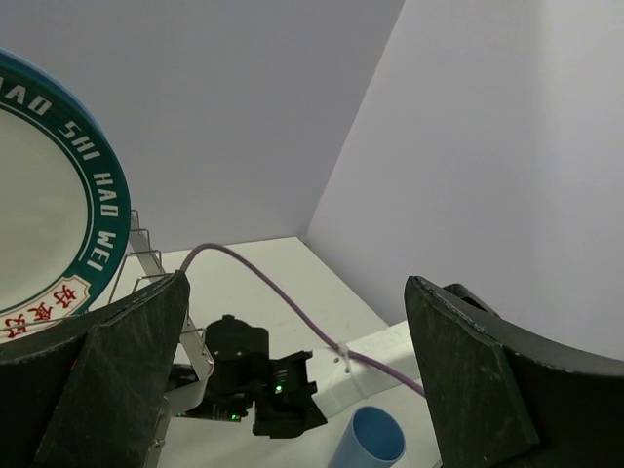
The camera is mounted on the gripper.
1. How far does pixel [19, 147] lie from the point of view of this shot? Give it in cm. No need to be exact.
Seen from the camera, pixel [19, 147] lies at a depth of 25 cm.
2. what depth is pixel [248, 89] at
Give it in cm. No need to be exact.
Seen from the camera, pixel [248, 89] lies at a depth of 81 cm.
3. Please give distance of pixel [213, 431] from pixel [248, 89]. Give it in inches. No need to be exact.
The direct distance between pixel [213, 431] and pixel [248, 89] works out to 26 in.
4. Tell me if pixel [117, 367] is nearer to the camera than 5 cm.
nope
